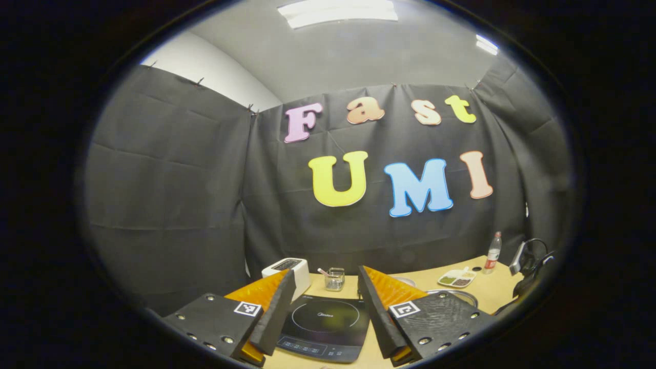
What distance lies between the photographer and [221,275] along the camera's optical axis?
701 mm

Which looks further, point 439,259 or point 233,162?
point 233,162

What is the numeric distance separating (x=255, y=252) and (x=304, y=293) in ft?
1.717

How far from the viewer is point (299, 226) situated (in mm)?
960

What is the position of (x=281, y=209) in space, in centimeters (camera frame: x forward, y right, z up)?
(100.5, -29.8, -15.5)

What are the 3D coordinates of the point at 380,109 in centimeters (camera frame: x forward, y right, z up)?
(97.3, 36.0, 61.5)

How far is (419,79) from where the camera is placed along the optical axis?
170.7cm

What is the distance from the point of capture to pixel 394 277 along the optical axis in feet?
2.281

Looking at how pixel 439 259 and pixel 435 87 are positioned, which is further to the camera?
pixel 435 87

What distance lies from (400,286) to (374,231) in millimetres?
806

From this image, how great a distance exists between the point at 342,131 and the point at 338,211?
1.879ft

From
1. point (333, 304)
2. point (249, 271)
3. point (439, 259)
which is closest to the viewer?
point (333, 304)

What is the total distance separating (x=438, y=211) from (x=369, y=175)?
0.477 metres

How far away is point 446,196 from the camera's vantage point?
0.766 metres

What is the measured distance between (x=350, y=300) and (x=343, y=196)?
0.615 meters

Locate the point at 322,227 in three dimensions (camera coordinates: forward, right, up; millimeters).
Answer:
(926, -34, -264)

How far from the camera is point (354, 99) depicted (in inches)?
41.34

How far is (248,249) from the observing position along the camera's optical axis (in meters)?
0.990

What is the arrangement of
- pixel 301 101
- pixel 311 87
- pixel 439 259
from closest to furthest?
pixel 439 259
pixel 301 101
pixel 311 87

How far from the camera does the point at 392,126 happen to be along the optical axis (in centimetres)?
91.9

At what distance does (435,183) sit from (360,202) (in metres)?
0.462

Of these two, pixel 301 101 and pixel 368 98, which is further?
pixel 301 101

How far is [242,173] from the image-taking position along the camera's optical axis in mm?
1118
